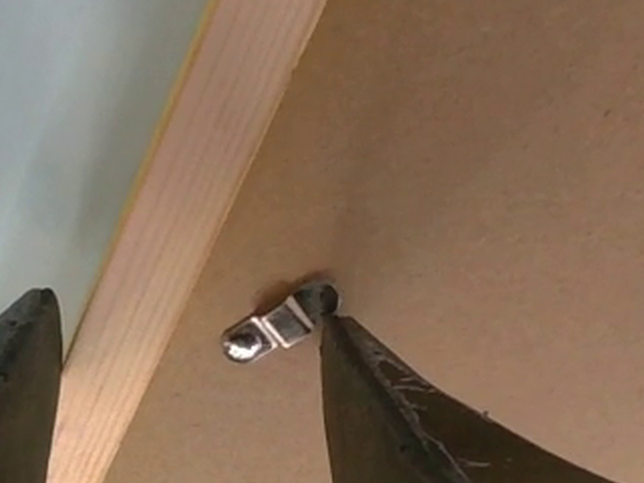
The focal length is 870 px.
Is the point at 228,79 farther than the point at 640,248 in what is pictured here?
No

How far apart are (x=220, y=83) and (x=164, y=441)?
0.08 metres

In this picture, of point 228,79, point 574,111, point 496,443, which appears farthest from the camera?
point 574,111

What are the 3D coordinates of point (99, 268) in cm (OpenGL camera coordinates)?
(-3.7, -0.5, -14.1)

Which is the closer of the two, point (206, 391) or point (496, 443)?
point (496, 443)

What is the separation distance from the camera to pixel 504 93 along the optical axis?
0.14 meters

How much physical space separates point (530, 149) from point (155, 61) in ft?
0.21

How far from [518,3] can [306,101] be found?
35 millimetres

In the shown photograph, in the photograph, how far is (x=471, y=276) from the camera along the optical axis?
0.515 ft

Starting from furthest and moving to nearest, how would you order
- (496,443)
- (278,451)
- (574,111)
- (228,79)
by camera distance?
1. (278,451)
2. (574,111)
3. (228,79)
4. (496,443)

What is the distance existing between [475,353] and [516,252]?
0.02m

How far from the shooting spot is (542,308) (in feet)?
0.53

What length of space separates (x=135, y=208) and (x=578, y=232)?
0.08 m

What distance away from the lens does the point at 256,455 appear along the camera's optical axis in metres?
0.17

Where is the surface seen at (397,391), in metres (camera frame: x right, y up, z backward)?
(0.009, -0.018, -0.108)

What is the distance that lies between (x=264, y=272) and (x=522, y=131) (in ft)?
0.16

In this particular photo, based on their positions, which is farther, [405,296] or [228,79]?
[405,296]

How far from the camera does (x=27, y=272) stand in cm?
15.4

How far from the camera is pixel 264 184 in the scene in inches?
5.78

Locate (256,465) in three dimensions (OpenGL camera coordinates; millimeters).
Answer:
(-13, -45, -172)

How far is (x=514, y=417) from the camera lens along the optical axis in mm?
171

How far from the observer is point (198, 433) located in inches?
6.61

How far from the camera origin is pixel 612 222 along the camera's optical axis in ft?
0.51
